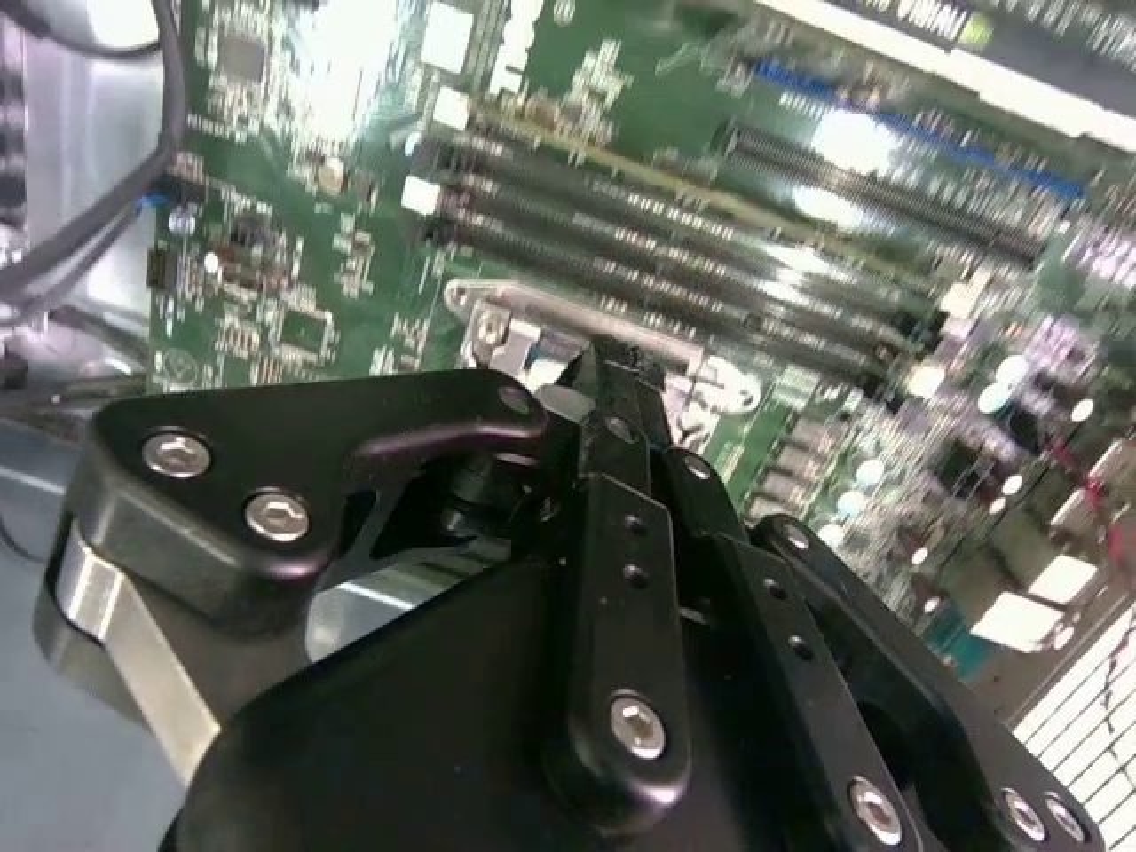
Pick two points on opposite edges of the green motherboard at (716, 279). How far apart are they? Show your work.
Physical size: about 28.4 cm
Edges: (190, 104), (1123, 415)
Size in pixels = sqrt((1123 - 190)^2 + (415 - 104)^2) = 983 px
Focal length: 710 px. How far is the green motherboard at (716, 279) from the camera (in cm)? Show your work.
Distance from the camera = focal length * physical size / size in pixels = 710 * 28.4 / 983 = 20.5 cm
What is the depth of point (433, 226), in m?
0.192
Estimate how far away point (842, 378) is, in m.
0.212
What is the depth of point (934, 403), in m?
0.214
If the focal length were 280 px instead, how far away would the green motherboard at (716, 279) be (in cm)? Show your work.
Distance from the camera = focal length * physical size / size in pixels = 280 * 28.4 / 983 = 8.1 cm
